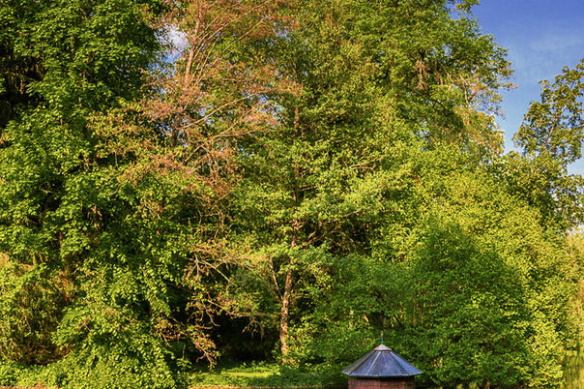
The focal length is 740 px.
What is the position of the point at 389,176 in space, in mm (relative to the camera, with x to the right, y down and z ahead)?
(3002, -573, 24334)

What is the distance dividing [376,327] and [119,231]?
8.67m

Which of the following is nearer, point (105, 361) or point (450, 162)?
point (105, 361)

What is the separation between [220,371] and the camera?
26.7 meters

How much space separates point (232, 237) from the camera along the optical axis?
903 inches

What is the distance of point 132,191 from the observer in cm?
2114

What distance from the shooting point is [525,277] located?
24.3 metres

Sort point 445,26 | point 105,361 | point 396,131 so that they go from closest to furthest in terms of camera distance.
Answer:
point 105,361 < point 396,131 < point 445,26

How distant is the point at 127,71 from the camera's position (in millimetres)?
24538

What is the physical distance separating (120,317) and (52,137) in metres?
5.75

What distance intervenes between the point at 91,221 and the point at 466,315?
1168cm

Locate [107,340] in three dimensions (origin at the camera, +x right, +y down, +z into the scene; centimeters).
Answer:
(-570, 449, 2212)

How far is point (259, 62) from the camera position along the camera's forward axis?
24369 mm

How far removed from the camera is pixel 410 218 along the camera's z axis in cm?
2528

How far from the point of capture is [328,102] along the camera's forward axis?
79.3ft

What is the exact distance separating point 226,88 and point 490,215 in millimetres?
9466

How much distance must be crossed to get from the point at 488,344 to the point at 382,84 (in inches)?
448

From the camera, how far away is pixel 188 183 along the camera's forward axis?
68.7ft

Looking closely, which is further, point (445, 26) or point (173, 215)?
point (445, 26)

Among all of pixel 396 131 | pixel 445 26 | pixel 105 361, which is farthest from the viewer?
pixel 445 26

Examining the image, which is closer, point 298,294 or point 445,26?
point 298,294

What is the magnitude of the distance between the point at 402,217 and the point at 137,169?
374 inches

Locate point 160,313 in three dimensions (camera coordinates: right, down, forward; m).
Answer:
(-4.14, 3.71, 22.73)
